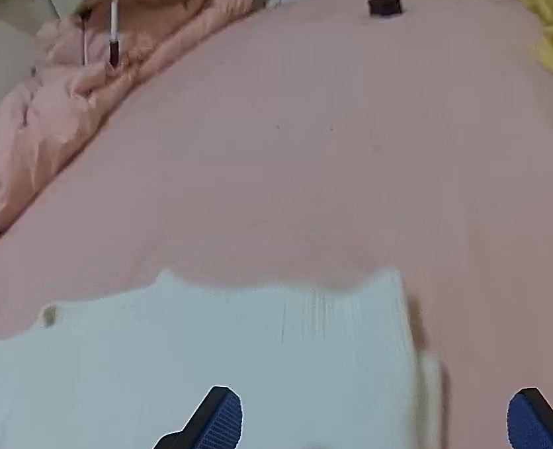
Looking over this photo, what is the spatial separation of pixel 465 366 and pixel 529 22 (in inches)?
22.07

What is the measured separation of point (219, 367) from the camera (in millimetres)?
205

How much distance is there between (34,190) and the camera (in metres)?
0.66

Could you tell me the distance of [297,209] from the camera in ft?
1.01

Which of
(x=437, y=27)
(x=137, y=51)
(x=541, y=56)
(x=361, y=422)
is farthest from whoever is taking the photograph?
(x=137, y=51)

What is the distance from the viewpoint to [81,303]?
0.34m

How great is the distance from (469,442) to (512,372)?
40mm

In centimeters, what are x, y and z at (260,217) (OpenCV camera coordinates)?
(-1.2, -0.6, 32.2)

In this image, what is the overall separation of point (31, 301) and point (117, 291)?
16.7cm

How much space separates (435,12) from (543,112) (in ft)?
1.37

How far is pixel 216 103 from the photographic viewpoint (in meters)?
0.58

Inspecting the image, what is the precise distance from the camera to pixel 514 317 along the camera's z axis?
17.3cm

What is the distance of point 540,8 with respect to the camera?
449 millimetres

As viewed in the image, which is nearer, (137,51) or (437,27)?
(437,27)

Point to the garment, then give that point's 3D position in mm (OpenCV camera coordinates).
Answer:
(174, 371), at (-61, 81, 218)

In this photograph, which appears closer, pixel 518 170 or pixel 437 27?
pixel 518 170

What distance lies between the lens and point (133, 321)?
27.7 centimetres

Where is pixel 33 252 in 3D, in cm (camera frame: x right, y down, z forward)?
(-34.6, 2.4, 49.7)
